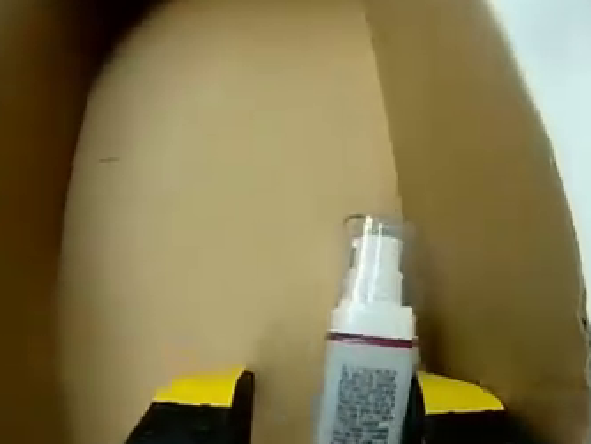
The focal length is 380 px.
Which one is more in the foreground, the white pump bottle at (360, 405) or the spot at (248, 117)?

the white pump bottle at (360, 405)

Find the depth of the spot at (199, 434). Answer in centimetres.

7.4 cm

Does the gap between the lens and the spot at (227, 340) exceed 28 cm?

no

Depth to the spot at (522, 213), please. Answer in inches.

2.8 in

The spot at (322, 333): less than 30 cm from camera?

yes

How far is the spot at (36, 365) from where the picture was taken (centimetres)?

11.7 cm

